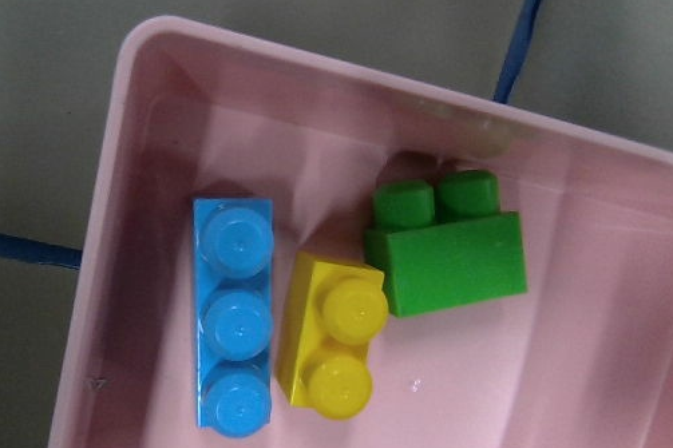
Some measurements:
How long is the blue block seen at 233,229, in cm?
approx. 9.5 centimeters
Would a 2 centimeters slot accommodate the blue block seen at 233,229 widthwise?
no
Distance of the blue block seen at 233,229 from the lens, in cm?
approx. 24.1 centimeters
